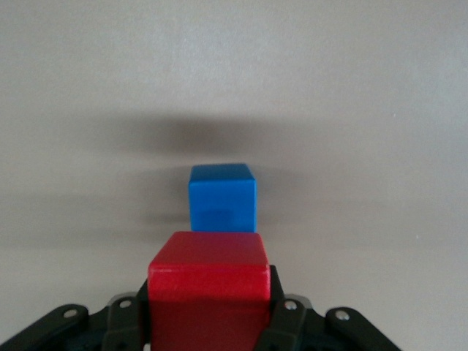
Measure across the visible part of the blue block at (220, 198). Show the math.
True size: about 5.0 cm
Opposite edges: (189, 198), (257, 198)
Size in the image = 257 - 189 = 68 px
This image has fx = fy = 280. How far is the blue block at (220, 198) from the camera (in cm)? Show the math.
Distance = focal length * true size / size in the image = 280 * 5.0 / 68 = 20.6 cm
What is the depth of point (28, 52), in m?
0.211
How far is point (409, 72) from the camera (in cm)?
24.3
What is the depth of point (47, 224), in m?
0.250
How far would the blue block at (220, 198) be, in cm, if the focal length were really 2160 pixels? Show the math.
Distance = focal length * true size / size in the image = 2160 * 5.0 / 68 = 158.8 cm
